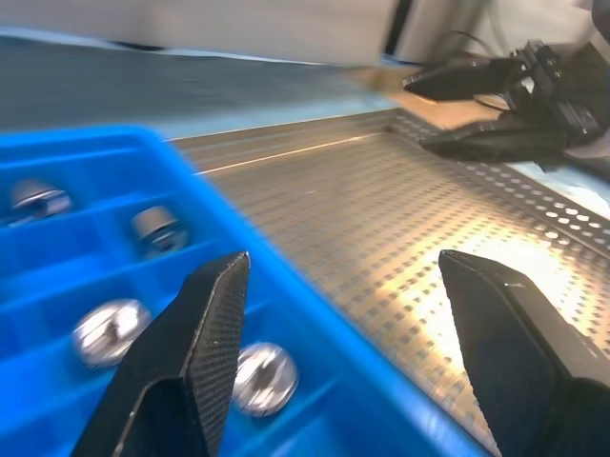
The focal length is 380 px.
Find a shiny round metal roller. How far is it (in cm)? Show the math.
Pixel: (268, 376)
Endpoints: (260, 415), (272, 345)
Size in pixels = √((272 − 260)² + (415 − 345)²) = 71 px
Actual size ≈ 3.3 cm
Depth = focal length × actual size / size in pixels = 380 × 3.3 / 71 = 17.7 cm
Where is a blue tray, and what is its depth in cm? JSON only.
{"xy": [74, 261], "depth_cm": 22.0}
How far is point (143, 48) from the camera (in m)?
0.589
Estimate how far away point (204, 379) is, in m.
0.066
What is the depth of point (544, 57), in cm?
21.7
